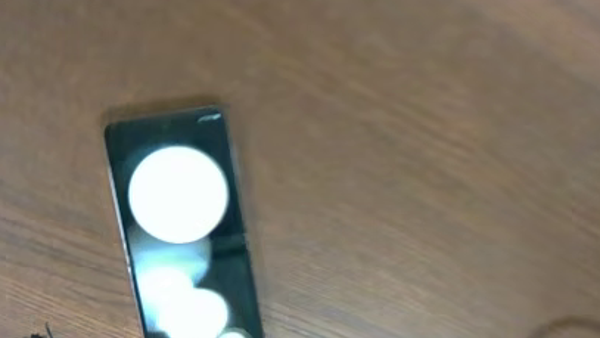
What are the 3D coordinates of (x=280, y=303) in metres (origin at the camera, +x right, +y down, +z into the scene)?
(-0.012, 0.085, 0.297)

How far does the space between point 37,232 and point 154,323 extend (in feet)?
0.278

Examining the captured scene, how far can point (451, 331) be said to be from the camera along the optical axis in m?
0.323

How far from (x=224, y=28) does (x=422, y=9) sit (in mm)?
128

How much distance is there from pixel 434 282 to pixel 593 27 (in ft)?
0.693

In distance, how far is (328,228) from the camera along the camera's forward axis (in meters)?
0.303

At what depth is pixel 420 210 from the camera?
12.49 inches

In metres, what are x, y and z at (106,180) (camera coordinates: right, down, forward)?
(-0.112, 0.007, 0.274)

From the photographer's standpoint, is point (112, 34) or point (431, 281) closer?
point (112, 34)

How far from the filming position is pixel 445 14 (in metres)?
0.320

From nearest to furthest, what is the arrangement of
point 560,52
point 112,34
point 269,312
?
point 112,34
point 269,312
point 560,52

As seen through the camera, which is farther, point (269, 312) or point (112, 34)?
point (269, 312)

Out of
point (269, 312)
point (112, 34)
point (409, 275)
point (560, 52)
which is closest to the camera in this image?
point (112, 34)

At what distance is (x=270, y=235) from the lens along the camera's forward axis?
0.295 meters

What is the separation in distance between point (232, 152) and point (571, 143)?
23.9cm

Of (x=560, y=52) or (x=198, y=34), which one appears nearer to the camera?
(x=198, y=34)

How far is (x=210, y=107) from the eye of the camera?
287 millimetres

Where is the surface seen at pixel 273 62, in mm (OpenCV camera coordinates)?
(-16, -64, 295)

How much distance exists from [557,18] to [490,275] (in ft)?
0.599

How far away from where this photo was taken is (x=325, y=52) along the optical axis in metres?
0.302

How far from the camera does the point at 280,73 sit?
296mm

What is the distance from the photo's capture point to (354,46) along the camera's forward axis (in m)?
0.307

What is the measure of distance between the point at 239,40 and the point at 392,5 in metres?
0.101
